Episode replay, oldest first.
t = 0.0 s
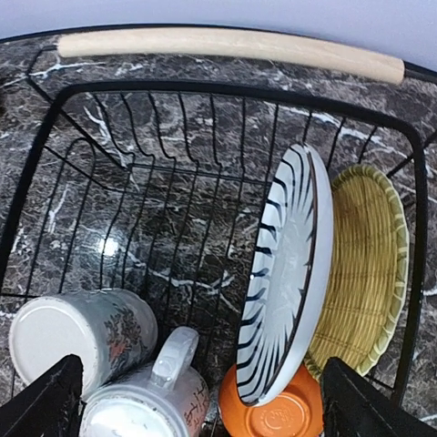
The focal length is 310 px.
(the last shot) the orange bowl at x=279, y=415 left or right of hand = Right
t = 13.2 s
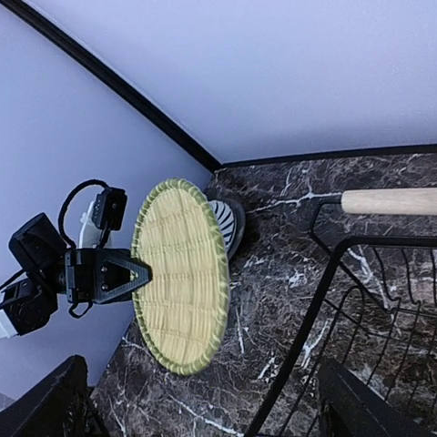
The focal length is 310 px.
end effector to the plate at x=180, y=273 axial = 16.6 cm
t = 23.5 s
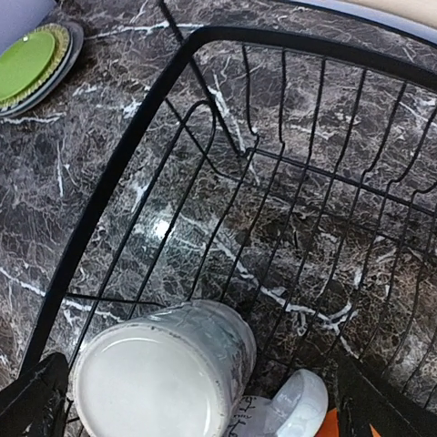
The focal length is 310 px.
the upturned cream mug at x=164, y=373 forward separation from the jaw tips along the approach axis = 1.8 cm
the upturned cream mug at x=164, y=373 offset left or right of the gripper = 1.6 cm left
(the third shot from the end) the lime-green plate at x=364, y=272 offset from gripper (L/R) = 12.4 cm right
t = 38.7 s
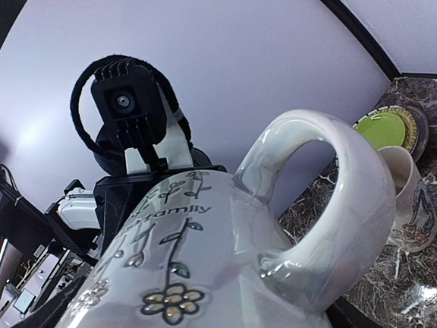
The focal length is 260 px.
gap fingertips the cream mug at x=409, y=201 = 26.1 cm
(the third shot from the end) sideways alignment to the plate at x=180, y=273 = 1.9 cm left
